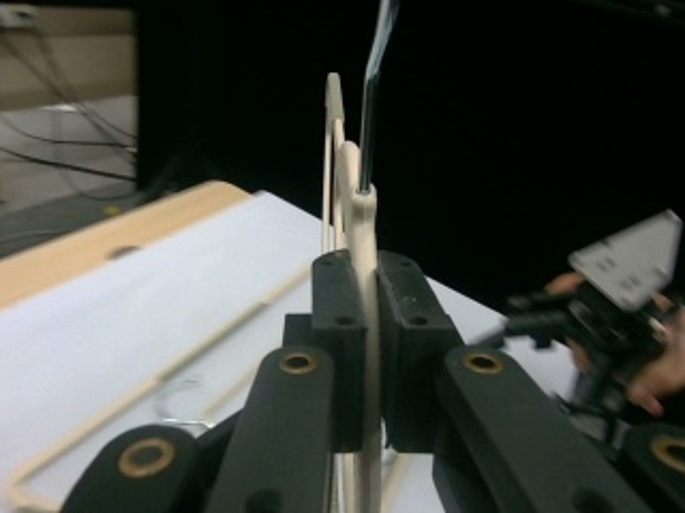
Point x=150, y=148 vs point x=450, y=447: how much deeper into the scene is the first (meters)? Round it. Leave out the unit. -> 1.36
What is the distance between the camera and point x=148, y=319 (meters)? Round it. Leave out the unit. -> 0.46
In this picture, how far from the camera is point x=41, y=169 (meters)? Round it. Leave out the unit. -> 1.69
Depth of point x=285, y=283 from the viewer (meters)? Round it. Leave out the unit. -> 0.55
